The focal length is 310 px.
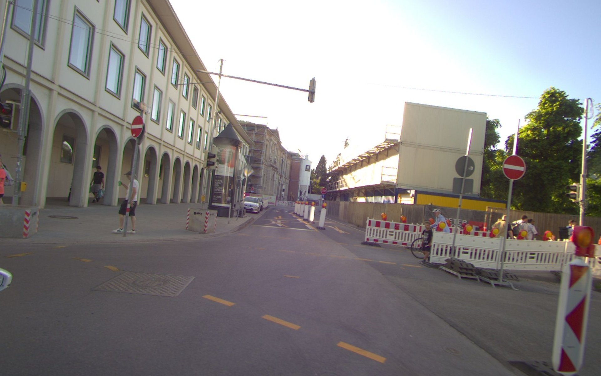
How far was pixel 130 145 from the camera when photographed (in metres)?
22.2

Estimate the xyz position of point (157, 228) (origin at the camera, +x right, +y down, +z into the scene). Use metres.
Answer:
(-4.81, 1.03, 10.31)

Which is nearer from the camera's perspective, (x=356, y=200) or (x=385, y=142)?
(x=385, y=142)

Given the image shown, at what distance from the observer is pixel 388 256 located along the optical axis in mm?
10167

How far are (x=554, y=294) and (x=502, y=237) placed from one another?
218cm

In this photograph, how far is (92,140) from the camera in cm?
1344

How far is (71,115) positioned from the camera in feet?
41.0

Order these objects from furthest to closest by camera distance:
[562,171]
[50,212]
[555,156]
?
[555,156]
[562,171]
[50,212]

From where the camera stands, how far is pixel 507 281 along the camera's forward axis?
842 centimetres

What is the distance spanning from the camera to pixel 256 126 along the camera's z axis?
7692 cm

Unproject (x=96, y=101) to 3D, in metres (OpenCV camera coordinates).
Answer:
(-8.93, -3.97, 13.46)

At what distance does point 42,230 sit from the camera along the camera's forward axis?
759cm

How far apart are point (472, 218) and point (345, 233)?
616 cm

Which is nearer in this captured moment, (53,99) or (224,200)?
(53,99)

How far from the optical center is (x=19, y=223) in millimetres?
6586

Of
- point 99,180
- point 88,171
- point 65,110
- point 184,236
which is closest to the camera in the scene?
point 184,236

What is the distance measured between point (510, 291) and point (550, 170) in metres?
17.5

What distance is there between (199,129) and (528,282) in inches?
1150

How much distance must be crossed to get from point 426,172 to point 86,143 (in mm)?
19640

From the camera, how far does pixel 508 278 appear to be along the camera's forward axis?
8.88m

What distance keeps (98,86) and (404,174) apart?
18.0 metres

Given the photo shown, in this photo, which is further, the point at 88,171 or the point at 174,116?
the point at 174,116

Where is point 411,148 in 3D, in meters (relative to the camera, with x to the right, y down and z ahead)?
(7.59, -3.15, 21.34)
